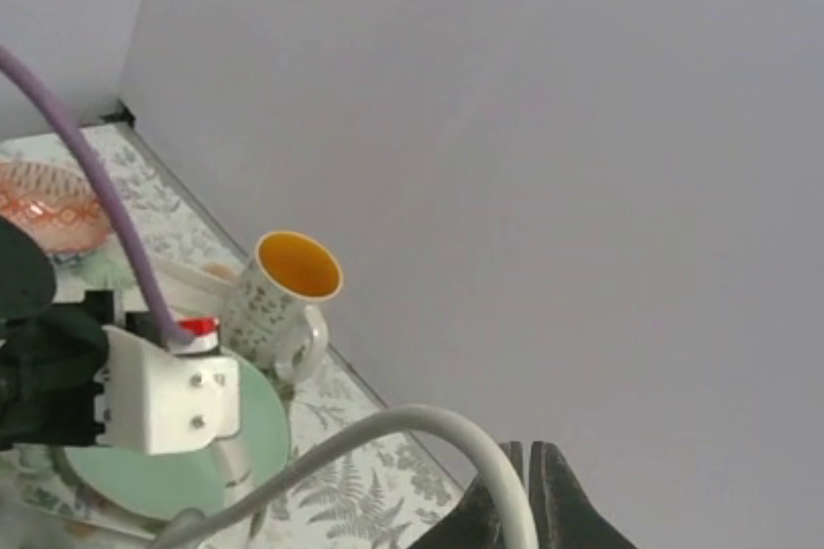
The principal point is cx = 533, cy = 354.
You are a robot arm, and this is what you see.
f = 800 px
Q: With axes x forward, y right, z down, give the vector in millimetres that goes from the camera to the mug.
A: 763, -249, -29
